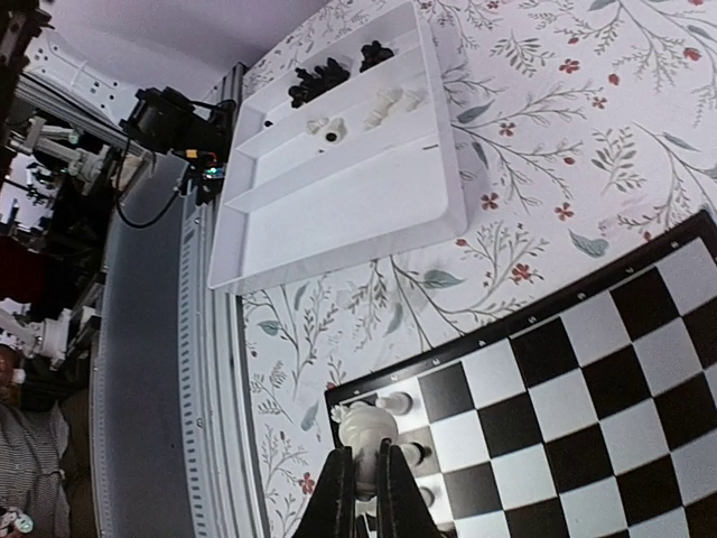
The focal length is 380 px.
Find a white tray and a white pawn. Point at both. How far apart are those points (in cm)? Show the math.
White tray: pixel (307, 212), depth: about 36.6 cm
White pawn: pixel (397, 402), depth: about 22.9 cm
Gap across the image: about 15.7 cm
Depth gap = 36.6 - 22.9 = 13.7 cm
Total distance = sqrt(gap across the image^2 + depth gap^2) = sqrt(15.7^2 + 13.7^2) = 20.8 cm
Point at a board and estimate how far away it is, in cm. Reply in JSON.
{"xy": [564, 419], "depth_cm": 17.3}
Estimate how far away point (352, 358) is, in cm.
28.7
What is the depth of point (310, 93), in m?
0.410
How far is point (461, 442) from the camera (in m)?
0.202
